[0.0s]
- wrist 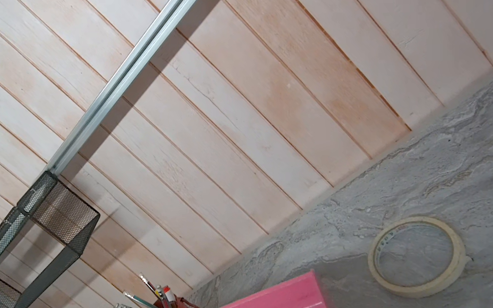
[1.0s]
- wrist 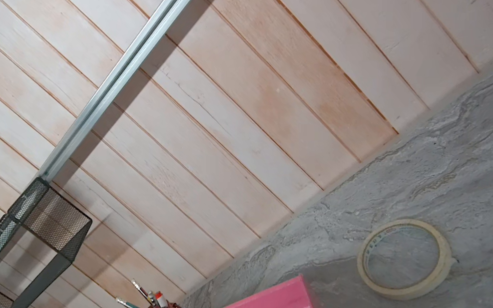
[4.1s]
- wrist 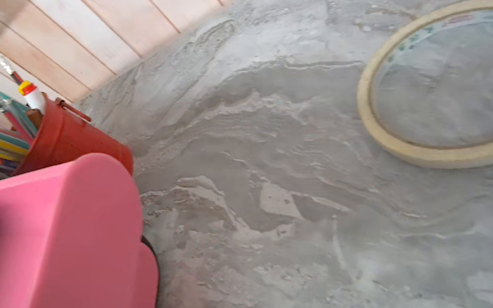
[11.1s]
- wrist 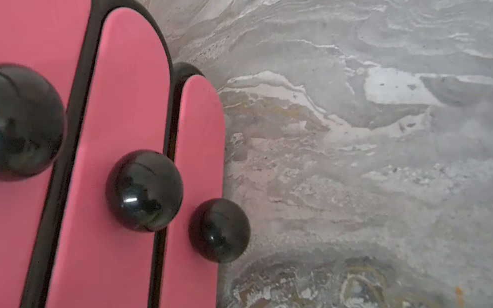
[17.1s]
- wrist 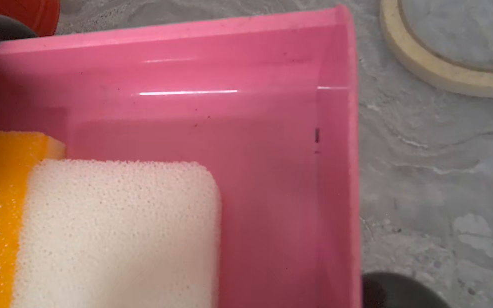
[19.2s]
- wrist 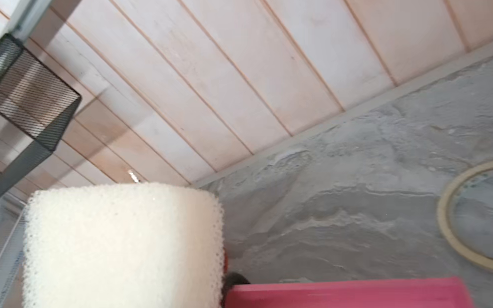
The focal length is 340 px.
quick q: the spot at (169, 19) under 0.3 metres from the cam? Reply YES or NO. NO
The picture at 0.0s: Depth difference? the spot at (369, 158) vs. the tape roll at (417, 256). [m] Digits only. 0.173
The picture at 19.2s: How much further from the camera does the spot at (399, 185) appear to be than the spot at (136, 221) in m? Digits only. 0.305
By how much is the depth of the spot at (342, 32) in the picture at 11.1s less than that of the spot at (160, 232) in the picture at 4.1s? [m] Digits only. 0.065
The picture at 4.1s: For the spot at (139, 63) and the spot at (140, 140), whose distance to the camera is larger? spot at (139, 63)
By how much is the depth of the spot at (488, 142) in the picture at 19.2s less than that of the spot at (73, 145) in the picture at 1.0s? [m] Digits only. 0.160
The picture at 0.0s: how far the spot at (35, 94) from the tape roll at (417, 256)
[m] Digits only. 0.619
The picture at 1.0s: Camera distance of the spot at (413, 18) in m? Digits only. 0.542
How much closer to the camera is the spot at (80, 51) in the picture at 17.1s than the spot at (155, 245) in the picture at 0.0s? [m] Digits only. 0.580
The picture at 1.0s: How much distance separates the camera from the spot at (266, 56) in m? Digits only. 0.549
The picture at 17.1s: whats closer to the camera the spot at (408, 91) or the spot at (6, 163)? spot at (6, 163)
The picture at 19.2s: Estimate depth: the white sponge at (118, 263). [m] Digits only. 0.089
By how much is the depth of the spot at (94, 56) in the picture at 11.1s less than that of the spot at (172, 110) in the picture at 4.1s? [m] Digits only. 0.242
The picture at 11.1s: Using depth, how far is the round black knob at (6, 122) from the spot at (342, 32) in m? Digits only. 0.208
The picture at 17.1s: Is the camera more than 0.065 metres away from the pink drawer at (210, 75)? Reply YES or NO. YES
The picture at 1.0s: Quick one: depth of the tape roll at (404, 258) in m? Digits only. 0.451
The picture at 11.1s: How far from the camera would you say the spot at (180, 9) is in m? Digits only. 0.320
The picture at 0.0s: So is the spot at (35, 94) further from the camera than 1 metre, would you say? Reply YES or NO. NO
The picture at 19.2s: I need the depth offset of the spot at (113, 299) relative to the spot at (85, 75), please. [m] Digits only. -0.415
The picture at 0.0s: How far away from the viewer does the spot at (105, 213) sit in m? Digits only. 0.660
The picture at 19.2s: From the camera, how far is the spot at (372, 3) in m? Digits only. 0.428
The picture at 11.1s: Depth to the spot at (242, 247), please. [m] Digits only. 0.173
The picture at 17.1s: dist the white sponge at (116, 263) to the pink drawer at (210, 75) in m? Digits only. 0.073
